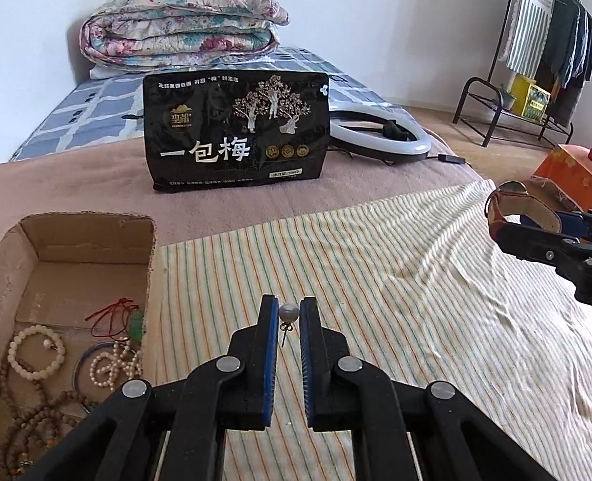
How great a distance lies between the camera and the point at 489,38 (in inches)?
59.16

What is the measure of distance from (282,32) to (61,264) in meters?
1.519

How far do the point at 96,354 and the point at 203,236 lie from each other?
167 millimetres

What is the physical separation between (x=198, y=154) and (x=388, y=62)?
1710mm

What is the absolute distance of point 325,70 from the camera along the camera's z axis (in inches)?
39.39

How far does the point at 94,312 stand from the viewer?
0.721 feet

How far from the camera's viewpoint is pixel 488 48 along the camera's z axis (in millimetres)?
1566

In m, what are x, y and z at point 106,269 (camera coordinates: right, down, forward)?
(-0.187, 0.030, 0.255)

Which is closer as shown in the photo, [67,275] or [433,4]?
[67,275]

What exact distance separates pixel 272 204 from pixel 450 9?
6.593 feet

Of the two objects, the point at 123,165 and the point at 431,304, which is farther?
the point at 123,165

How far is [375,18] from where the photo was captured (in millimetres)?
1327

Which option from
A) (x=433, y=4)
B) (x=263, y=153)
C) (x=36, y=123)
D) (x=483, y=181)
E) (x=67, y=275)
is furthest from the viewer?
(x=433, y=4)

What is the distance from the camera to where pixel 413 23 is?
1382 mm

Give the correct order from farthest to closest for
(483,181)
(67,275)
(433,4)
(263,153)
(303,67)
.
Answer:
(433,4) → (303,67) → (483,181) → (263,153) → (67,275)

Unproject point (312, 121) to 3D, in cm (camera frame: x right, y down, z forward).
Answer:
(2.2, -15.2, 36.5)

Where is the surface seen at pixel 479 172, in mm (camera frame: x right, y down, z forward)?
(909, -328, 1270)

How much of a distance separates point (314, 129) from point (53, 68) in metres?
0.849

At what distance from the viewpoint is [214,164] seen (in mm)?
354

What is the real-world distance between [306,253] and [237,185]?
143mm

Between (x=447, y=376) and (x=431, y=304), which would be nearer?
(x=447, y=376)

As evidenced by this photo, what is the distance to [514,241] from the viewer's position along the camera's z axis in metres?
0.143

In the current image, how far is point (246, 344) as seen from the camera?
3.41 inches
